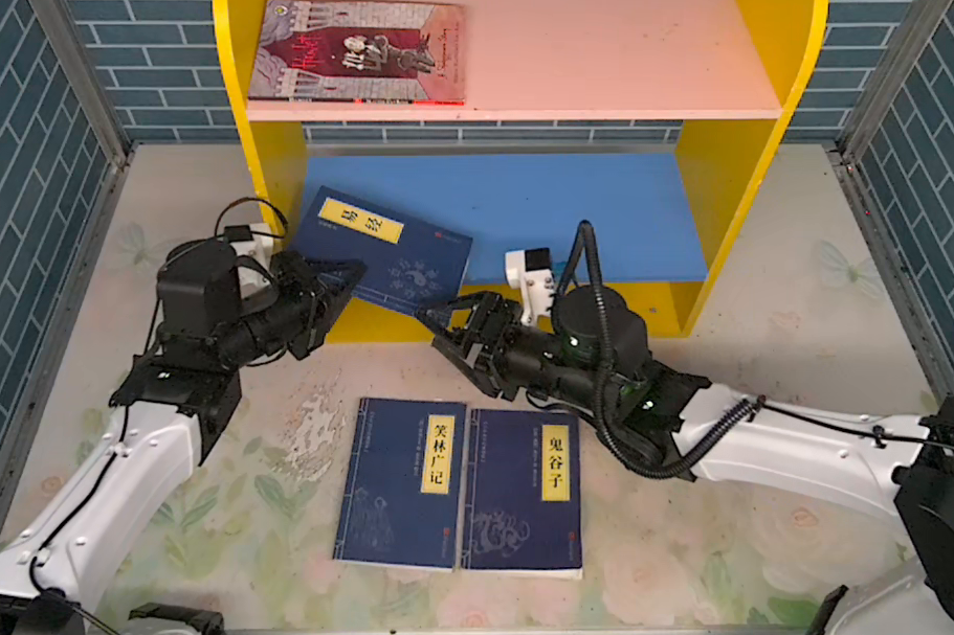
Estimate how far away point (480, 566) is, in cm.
82.0
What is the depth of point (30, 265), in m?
1.044
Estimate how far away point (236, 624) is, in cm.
80.2
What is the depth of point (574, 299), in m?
0.652
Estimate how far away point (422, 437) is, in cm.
90.6
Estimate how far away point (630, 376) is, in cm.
65.1
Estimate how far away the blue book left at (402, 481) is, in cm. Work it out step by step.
Actual span: about 14.3 cm
Edge pixels: (340, 476), (464, 486)
Apparent span = sqrt((464 - 340)^2 + (486 - 476)^2) = 124 px
Focal length: about 770 px
Distance from the camera = focal length * actual span / apparent span = 770 * 14.3 / 124 = 88.8 cm
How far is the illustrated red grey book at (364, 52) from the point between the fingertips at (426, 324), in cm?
27.8
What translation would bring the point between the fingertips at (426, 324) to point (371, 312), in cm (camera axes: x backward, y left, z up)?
-0.9, 5.8, 1.2
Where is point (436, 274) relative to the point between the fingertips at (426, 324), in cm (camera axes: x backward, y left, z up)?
-5.5, -0.8, 4.7
